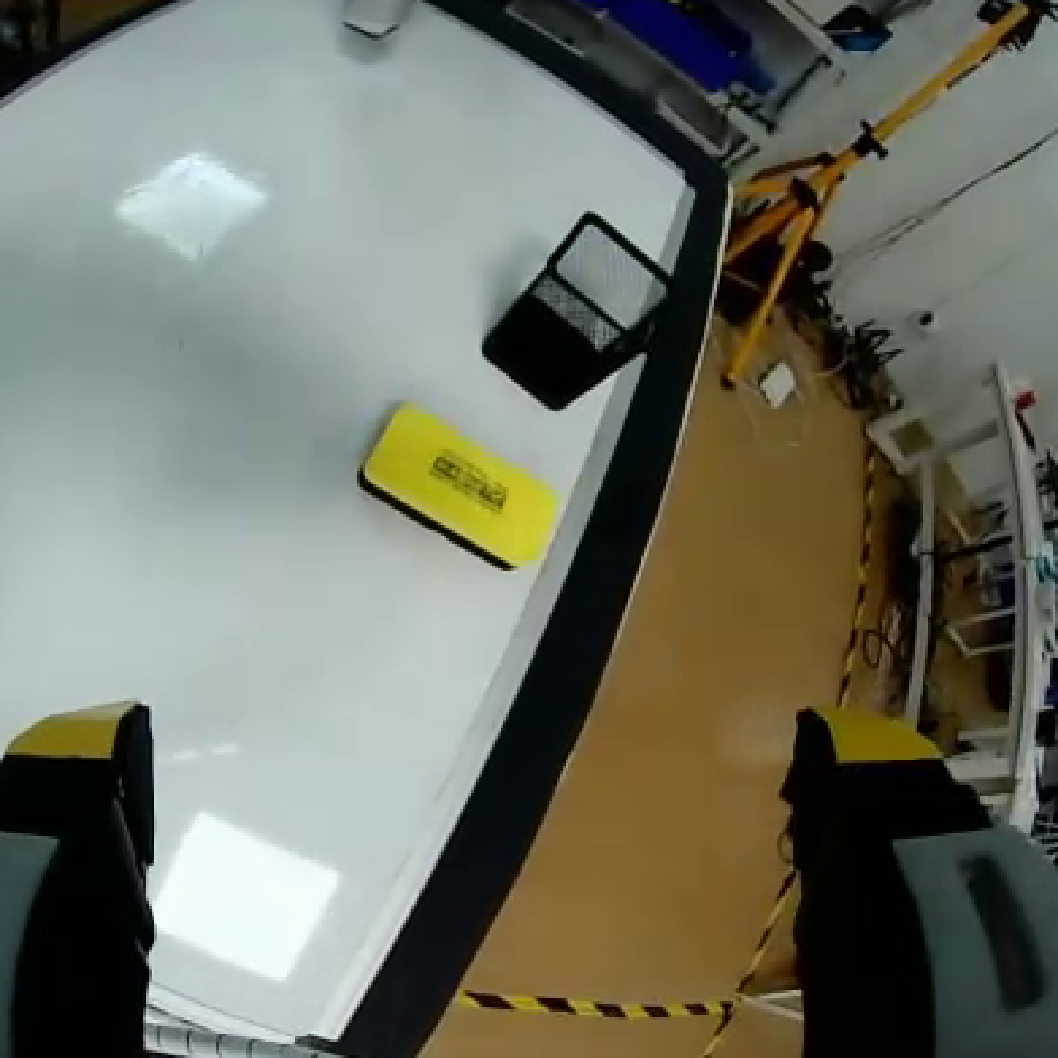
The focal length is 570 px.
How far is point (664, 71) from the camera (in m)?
1.626
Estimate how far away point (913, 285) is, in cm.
193.4
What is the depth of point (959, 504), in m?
2.447
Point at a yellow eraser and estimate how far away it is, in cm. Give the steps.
Pixel: (469, 496)
Endpoints: (380, 441), (548, 541)
Apparent size = √((548 - 380)² + (541 - 441)²) = 196 px
Physical size ≈ 10.9 cm
Distance = focal length × physical size / apparent size = 570 × 10.9 / 196 = 31.7 cm
